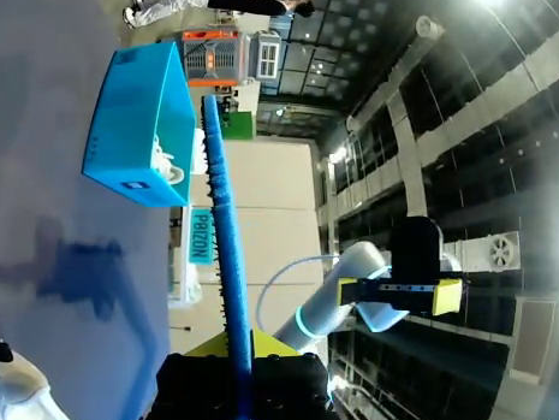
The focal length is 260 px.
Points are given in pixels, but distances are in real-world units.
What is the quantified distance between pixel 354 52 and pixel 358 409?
10236mm

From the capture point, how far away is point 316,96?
809.7cm

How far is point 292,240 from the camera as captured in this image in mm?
2539

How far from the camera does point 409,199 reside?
210.33 inches

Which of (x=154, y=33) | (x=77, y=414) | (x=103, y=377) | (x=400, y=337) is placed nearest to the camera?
(x=77, y=414)

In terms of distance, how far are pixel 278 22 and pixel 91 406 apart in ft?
23.22

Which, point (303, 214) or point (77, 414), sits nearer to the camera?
point (77, 414)

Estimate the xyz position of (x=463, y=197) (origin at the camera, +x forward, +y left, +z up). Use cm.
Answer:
(424.3, -381.9, 33.8)

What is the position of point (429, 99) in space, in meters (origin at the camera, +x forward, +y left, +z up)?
(4.899, -3.653, 2.675)

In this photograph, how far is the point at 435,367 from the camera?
12.623ft

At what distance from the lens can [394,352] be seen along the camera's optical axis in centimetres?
503.2

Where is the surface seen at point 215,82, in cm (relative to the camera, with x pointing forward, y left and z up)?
(282.6, 74.1, 161.0)

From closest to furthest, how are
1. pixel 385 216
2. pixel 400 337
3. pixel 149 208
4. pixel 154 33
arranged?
pixel 149 208 → pixel 154 33 → pixel 400 337 → pixel 385 216

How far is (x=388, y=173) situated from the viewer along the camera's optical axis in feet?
19.85

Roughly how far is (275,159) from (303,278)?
1.34 metres

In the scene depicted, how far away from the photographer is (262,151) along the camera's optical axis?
285.3 cm

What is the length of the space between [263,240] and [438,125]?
485.4 centimetres

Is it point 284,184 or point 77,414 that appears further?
point 284,184

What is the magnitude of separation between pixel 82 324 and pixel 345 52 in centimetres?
795.8

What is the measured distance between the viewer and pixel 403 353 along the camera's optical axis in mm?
4704

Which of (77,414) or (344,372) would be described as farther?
(344,372)

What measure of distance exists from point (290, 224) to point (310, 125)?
264.85 inches

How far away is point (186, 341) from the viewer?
1.85m
